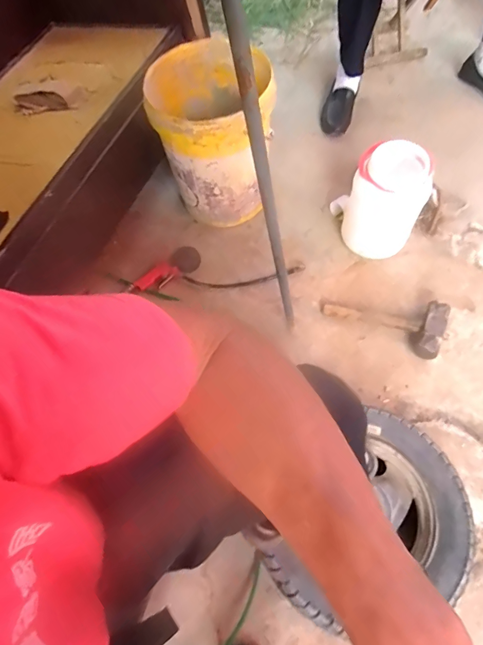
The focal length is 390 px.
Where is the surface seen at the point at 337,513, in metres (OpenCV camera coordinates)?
(0.051, 0.102, 0.207)

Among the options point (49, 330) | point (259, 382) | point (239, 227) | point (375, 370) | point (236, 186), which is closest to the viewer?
point (49, 330)

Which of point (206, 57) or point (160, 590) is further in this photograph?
point (206, 57)

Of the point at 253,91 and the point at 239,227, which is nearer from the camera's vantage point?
the point at 253,91

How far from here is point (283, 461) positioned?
0.23 m

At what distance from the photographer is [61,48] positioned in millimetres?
1139

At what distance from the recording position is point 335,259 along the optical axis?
1.09 metres

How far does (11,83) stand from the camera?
3.514ft

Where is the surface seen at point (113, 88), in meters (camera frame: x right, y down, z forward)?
(-0.348, -0.636, 1.049)

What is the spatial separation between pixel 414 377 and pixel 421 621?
0.80 metres

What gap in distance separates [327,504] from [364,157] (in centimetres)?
88.7

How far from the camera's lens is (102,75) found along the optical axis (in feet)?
3.45

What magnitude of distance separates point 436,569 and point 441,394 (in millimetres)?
366

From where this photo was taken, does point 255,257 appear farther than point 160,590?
Yes

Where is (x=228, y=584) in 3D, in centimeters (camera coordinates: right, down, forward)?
(-2.6, 52.0, 76.8)

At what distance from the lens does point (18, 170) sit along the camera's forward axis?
3.202ft

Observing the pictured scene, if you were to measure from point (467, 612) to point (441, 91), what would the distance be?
1553 millimetres

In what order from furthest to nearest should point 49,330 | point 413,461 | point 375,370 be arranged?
1. point 375,370
2. point 413,461
3. point 49,330

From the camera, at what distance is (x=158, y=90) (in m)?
1.00

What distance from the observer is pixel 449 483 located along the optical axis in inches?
28.45

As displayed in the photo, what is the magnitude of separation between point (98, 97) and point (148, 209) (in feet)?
1.14

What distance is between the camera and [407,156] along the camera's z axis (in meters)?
0.86

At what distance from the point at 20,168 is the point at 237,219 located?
0.58 meters
